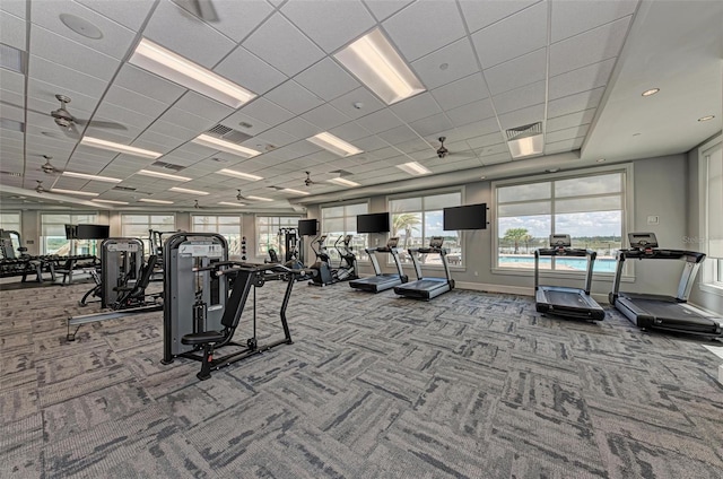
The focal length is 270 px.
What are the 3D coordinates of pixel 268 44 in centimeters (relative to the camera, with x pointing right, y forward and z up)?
(-89, 254, 186)

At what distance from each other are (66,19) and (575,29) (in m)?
4.38

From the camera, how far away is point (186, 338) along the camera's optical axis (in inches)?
102

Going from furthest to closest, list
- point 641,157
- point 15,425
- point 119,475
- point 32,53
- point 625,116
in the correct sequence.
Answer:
point 641,157, point 625,116, point 32,53, point 15,425, point 119,475

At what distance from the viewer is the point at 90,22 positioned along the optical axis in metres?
2.27

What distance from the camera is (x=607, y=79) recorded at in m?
3.06

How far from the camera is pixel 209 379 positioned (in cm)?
260

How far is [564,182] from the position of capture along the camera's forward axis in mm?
6340

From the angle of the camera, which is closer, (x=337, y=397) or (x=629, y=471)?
(x=629, y=471)

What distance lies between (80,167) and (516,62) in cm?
935

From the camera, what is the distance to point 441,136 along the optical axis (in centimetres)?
479

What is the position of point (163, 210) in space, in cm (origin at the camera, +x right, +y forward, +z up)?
(-1007, 1349, 146)

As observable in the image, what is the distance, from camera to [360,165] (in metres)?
6.59

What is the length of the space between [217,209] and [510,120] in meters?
14.3

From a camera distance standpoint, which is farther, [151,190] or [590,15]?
[151,190]

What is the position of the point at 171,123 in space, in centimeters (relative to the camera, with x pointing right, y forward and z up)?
(-304, 423, 185)

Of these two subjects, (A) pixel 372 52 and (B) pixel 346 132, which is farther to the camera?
(B) pixel 346 132

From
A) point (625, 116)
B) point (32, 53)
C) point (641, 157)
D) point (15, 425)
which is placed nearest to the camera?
point (15, 425)

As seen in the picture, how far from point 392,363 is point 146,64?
4.18 meters

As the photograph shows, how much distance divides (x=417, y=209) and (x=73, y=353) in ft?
26.4

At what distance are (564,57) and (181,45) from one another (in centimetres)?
379

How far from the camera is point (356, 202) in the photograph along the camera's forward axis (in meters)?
10.3

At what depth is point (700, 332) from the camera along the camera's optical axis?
11.4 ft
